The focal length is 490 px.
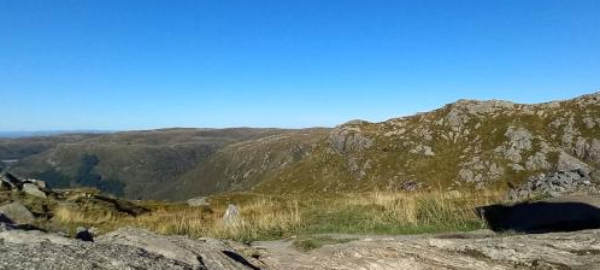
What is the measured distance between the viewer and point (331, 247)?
12252 millimetres

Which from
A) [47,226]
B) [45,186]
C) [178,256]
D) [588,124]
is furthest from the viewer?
[588,124]

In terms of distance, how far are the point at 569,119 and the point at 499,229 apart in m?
64.9

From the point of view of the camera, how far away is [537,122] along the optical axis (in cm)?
7541

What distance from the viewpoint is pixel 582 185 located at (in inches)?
1137

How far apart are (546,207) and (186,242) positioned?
14.6 metres

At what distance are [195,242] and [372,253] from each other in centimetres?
404

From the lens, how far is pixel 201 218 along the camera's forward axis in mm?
24151

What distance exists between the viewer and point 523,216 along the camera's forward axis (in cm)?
1839

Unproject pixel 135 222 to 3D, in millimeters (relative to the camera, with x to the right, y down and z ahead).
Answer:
(-7242, 3849, 21890)

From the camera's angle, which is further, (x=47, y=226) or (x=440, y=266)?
(x=47, y=226)

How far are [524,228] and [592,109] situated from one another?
65.2 meters

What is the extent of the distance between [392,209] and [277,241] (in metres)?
6.86

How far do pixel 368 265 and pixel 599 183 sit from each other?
24.8 meters

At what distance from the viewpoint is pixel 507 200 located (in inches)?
919

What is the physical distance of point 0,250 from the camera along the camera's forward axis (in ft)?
21.7

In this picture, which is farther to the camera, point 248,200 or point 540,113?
point 540,113

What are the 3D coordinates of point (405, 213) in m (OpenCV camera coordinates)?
(4.06, 3.03, 18.62)

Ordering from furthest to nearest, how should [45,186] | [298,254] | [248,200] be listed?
[248,200]
[45,186]
[298,254]

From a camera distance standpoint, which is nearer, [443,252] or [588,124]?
[443,252]

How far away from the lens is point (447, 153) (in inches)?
3099

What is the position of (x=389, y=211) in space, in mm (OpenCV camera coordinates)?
(3609, 3060, 19435)

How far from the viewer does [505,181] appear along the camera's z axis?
6571cm
